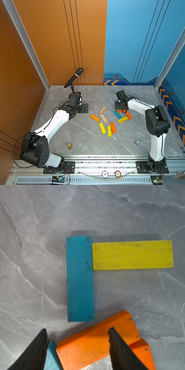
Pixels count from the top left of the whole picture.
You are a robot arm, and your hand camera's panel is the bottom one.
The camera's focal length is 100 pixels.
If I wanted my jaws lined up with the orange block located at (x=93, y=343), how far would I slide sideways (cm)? 1.6cm to the right.
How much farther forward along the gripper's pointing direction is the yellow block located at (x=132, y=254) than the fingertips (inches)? About 2.0in, forward only.
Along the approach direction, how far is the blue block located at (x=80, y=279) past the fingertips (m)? 0.041m forward.
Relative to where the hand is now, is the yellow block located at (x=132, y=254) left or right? Looks like right.
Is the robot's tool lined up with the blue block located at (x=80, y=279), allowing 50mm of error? yes
